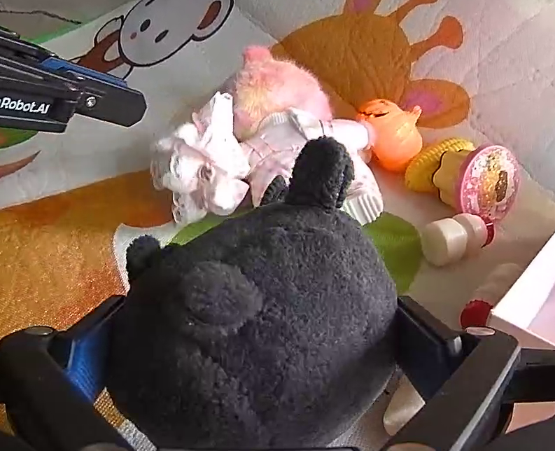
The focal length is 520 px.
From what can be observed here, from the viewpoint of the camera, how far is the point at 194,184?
32.4cm

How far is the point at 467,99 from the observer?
39.5 cm

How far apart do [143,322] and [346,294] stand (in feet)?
0.136

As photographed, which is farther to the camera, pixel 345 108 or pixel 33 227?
pixel 345 108

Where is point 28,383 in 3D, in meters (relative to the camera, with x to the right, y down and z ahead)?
(-0.037, 0.025, 0.070)

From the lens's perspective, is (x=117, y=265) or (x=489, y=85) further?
(x=489, y=85)

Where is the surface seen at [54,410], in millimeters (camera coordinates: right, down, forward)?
(-31, 26, 65)

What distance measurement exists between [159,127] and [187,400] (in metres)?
0.412

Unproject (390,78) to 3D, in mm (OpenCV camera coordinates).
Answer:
(99, -126, 434)

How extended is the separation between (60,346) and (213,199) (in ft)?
0.755

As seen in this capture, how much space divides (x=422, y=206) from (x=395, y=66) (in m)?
0.145

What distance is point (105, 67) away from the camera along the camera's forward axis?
2.089 ft

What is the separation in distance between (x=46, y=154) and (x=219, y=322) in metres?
0.400

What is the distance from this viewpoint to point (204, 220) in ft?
1.107

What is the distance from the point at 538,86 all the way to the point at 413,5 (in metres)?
0.134

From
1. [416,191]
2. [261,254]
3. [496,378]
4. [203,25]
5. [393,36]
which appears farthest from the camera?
[203,25]

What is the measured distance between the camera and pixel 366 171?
320mm

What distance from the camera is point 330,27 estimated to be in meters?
0.472

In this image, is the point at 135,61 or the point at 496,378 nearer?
the point at 496,378

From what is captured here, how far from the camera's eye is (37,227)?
1.076 ft

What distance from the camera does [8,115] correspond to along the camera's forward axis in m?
0.162

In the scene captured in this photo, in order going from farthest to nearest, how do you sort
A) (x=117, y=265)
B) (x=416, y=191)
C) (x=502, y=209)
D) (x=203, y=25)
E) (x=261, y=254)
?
(x=203, y=25)
(x=416, y=191)
(x=502, y=209)
(x=117, y=265)
(x=261, y=254)

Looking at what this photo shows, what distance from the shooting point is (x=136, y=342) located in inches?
4.00
